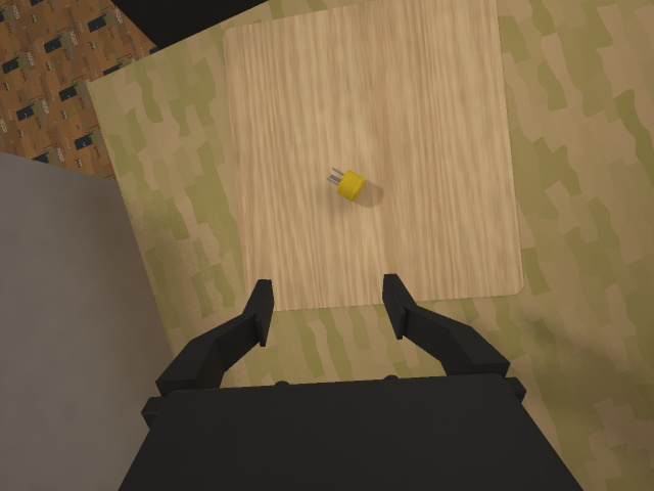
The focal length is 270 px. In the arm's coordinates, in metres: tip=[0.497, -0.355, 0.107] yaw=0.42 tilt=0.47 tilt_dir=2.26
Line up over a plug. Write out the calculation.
Plug: at (347, 184)
Where the gripper would land: (343, 265)
Offset right in the picture ≈ 0.010 m
Offset up in the picture ≈ 0.090 m
Picture right, in the arm's axes = (cos(yaw), sin(yaw)) = (cos(0.42), sin(0.42)) = (0.913, 0.408)
Picture up, in the arm's axes = (-sin(yaw), cos(yaw)) = (-0.408, 0.913)
Move = offset right × picture right + offset up × picture up = 0.010 × (0.913, 0.408) + 0.090 × (-0.408, 0.913) = (-0.028, 0.086) m
Goal = tip + move = (0.497, -0.355) + (-0.028, 0.086) = (0.469, -0.269) m
Distance to move = √((-0.028)² + 0.086²) = 0.090 m
Lined up before moving (within 0.02 m)? 0.090 ≥ 0.02, so no
